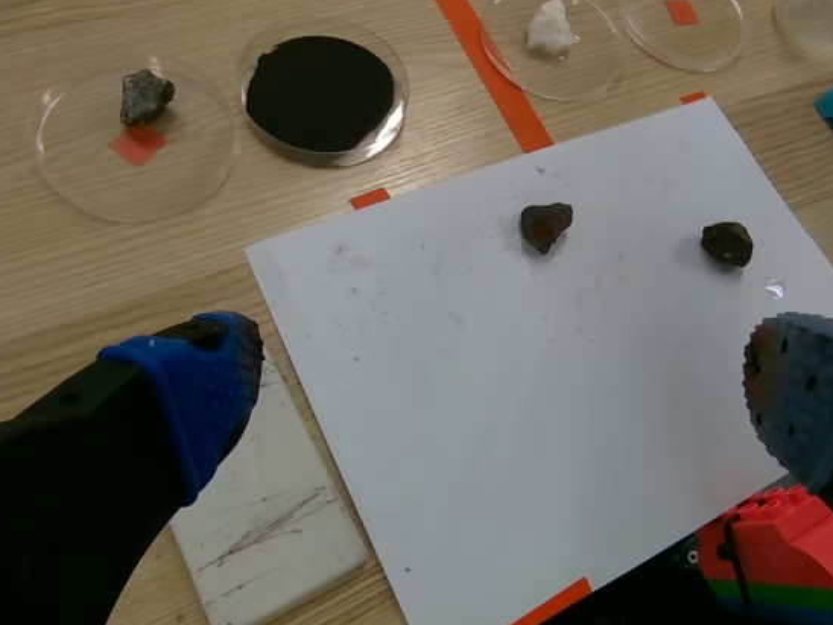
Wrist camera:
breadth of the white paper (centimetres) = 21
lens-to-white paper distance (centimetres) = 27
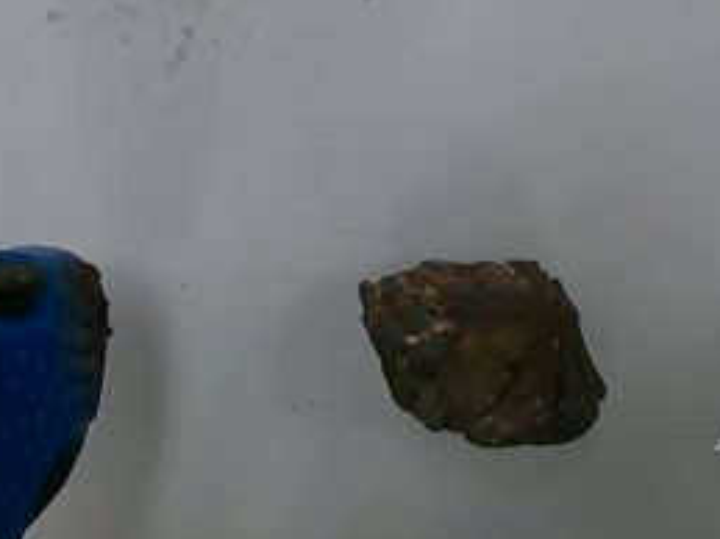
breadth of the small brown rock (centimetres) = 2
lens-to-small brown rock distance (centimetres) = 11
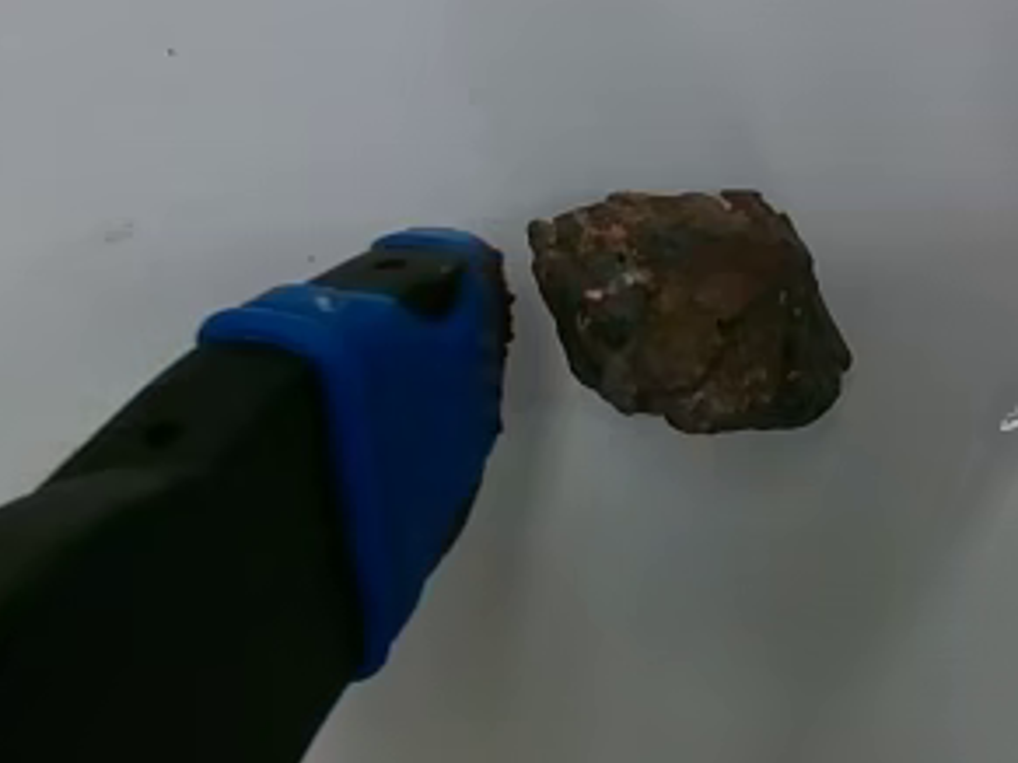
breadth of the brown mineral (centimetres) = 2
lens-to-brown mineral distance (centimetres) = 10
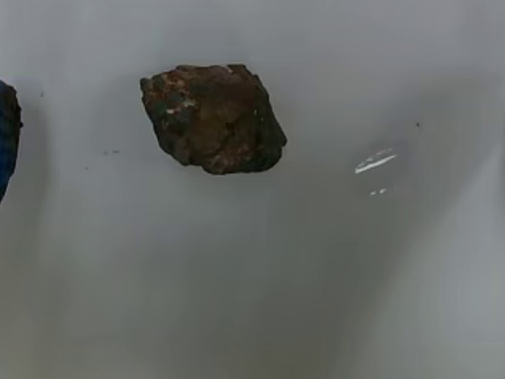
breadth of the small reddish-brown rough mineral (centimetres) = 2
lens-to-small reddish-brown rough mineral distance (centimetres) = 11
